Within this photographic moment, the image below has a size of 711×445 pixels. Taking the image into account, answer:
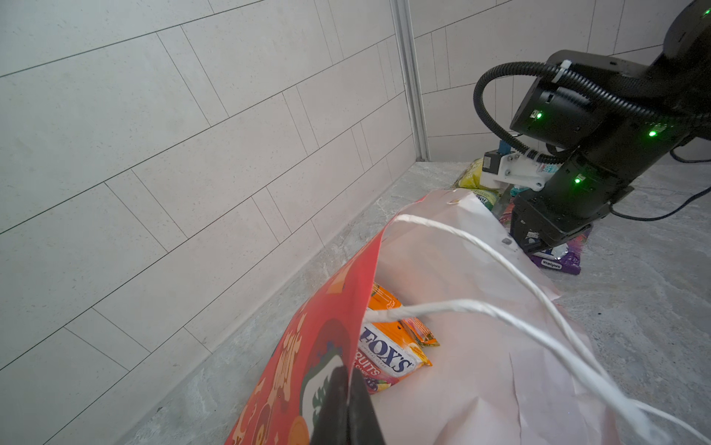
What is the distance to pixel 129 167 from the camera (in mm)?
378

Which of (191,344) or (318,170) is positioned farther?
(318,170)

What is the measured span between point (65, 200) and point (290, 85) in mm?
408

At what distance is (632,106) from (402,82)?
633mm

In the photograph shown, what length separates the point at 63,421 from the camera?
38.4cm

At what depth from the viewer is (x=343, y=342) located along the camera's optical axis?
0.311ft

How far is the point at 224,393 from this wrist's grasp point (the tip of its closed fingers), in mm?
419

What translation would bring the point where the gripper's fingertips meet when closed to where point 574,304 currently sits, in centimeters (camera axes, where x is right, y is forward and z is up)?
(30.9, 23.4, -3.3)

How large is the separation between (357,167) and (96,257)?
55.8 cm

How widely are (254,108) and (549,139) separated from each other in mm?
466

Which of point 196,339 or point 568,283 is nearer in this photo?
point 568,283

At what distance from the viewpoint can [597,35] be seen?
1.538 ft

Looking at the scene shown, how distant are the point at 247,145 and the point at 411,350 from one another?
44.3 centimetres

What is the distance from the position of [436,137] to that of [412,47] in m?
0.252

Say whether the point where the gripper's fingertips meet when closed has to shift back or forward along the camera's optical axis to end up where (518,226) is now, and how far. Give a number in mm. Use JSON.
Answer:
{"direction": "forward", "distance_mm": 251}

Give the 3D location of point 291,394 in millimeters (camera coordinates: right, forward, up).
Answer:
(-25, 118, -70)

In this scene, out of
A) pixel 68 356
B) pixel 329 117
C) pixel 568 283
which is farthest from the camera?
pixel 329 117

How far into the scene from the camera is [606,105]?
202mm

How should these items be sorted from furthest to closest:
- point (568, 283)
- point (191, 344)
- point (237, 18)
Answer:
point (191, 344) > point (237, 18) > point (568, 283)

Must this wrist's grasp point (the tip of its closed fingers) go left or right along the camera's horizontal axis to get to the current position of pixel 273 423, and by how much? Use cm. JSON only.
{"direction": "left", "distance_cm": 3.5}

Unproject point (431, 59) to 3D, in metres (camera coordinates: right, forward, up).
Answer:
(0.244, 0.686, 0.460)

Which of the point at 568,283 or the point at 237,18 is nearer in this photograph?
the point at 568,283

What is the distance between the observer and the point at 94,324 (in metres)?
0.387

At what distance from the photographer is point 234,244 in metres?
0.508

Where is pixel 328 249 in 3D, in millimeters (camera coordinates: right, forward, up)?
(-40, 619, -32)

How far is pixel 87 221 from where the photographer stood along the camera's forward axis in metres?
0.360

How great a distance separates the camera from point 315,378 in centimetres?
10.3
